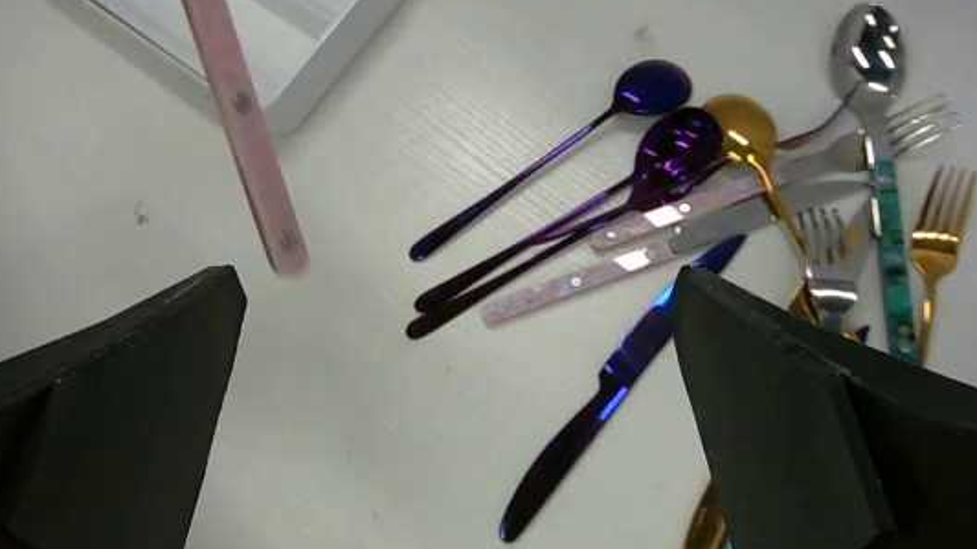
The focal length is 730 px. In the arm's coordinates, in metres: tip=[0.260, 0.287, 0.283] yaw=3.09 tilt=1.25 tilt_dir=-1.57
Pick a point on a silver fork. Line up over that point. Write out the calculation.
Silver fork: at (831, 272)
Going straight down, the gripper lands at: (535, 405)
Gap right in the image: about 0.166 m
Gap up in the image: about 0.066 m
Image right, in the arm's axes = (cos(yaw), sin(yaw)) = (cos(3.09), sin(3.09)) = (-0.999, 0.052)
Image up, in the arm's axes = (-sin(yaw), cos(yaw)) = (-0.052, -0.999)
Move = gap right * image right + gap up * image up = 0.166 * (-0.999, 0.052) + 0.066 * (-0.052, -0.999) = (-0.169, -0.057) m
New position = tip + move = (0.260, 0.287) + (-0.169, -0.057) = (0.091, 0.230) m
Length of the move = sqrt((-0.169)^2 + (-0.057)^2) = 0.178 m
Already lined up (within 0.02 m)? 0.178 >= 0.02, so no
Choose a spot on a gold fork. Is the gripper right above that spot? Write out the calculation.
Gold fork: at (937, 239)
Going straight down, the gripper lands at: (535, 405)
Gap right in the image: about 0.226 m
Gap up in the image: about 0.082 m
Image right, in the arm's axes = (cos(yaw), sin(yaw)) = (cos(3.09), sin(3.09)) = (-0.999, 0.052)
Image up, in the arm's axes = (-sin(yaw), cos(yaw)) = (-0.052, -0.999)
Move = gap right * image right + gap up * image up = 0.226 * (-0.999, 0.052) + 0.082 * (-0.052, -0.999) = (-0.230, -0.070) m
New position = tip + move = (0.260, 0.287) + (-0.230, -0.070) = (0.030, 0.217) m
Length of the move = sqrt((-0.230)^2 + (-0.070)^2) = 0.240 m
Lined up (within 0.02 m)? 0.240 >= 0.02, so no
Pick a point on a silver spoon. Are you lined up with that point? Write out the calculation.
Silver spoon: at (867, 67)
Going straight down, the gripper lands at: (535, 405)
Gap right in the image: about 0.207 m
Gap up in the image: about 0.186 m
Image right, in the arm's axes = (cos(yaw), sin(yaw)) = (cos(3.09), sin(3.09)) = (-0.999, 0.052)
Image up, in the arm's axes = (-sin(yaw), cos(yaw)) = (-0.052, -0.999)
Move = gap right * image right + gap up * image up = 0.207 * (-0.999, 0.052) + 0.186 * (-0.052, -0.999) = (-0.216, -0.175) m
New position = tip + move = (0.260, 0.287) + (-0.216, -0.175) = (0.044, 0.112) m
Length of the move = sqrt((-0.216)^2 + (-0.175)^2) = 0.278 m
Lined up (within 0.02 m)? 0.278 >= 0.02, so no
